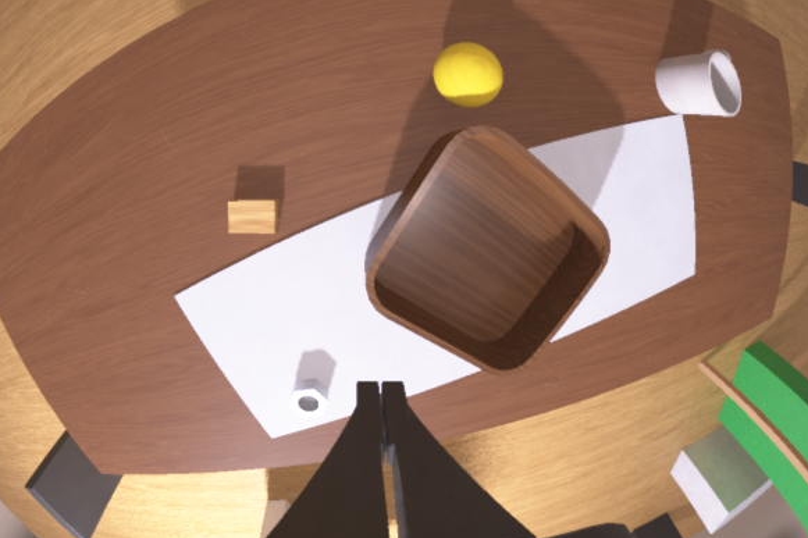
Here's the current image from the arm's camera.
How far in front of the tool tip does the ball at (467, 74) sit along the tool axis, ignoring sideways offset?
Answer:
15.3 centimeters.
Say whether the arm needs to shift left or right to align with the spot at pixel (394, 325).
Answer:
Right.
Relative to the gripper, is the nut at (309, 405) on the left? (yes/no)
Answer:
Yes.
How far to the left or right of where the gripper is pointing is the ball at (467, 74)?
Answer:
Right by 7.3 centimeters.
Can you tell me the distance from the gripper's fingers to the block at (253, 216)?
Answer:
22.4 centimeters.
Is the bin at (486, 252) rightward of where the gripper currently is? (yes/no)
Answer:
Yes.
